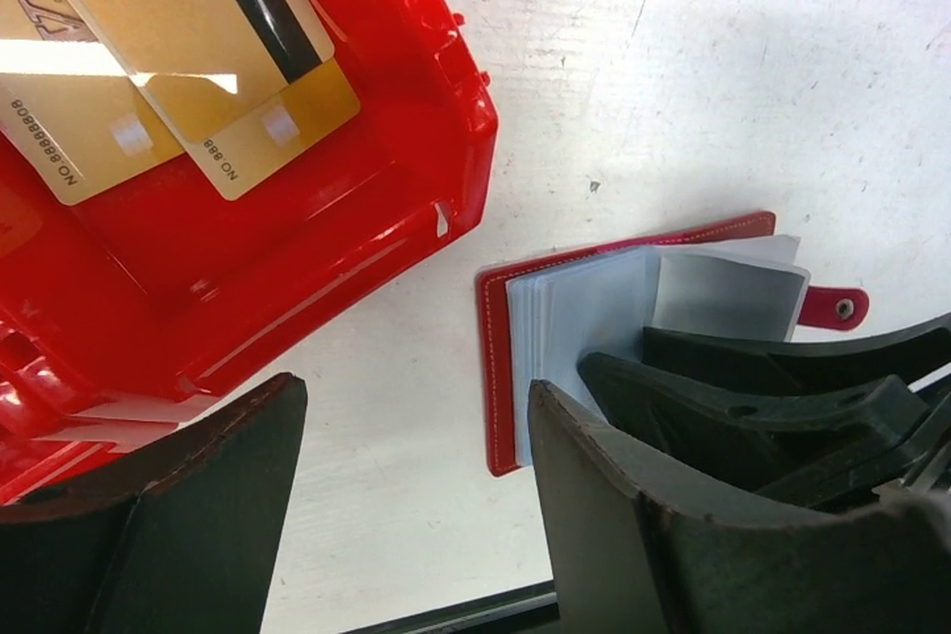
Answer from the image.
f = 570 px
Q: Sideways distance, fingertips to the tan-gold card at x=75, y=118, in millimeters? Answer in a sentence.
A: The TCP must translate sideways to align with the tan-gold card at x=75, y=118, by 96 mm left.
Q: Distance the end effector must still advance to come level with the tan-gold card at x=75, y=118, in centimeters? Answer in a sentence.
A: Projected onto the approach axis, the distance from the fingertips to the tan-gold card at x=75, y=118 comes to 6.3 cm.
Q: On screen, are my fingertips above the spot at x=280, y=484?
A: Yes.
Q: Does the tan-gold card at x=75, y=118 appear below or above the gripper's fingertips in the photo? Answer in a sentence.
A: The tan-gold card at x=75, y=118 appears above the gripper's fingertips in the photo.
